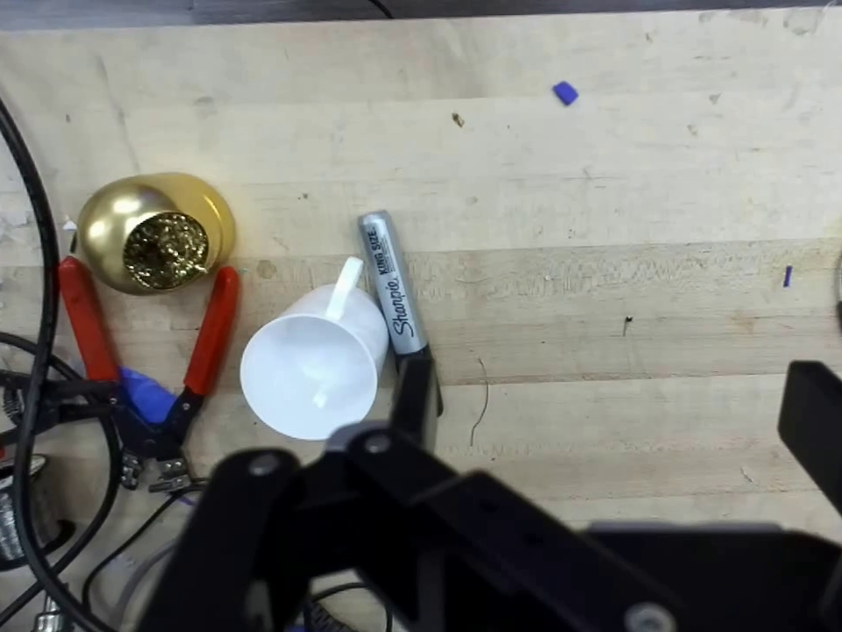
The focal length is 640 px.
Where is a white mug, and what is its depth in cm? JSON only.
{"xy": [311, 377], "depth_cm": 34.4}
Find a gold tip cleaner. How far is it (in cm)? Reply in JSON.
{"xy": [158, 232], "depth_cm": 34.6}
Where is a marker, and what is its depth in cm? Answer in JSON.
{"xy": [392, 285], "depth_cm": 39.4}
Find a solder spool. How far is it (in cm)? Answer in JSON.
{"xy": [0, 509], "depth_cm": 40.8}
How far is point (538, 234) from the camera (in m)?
0.408
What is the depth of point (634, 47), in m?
0.378
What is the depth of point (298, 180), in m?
0.395
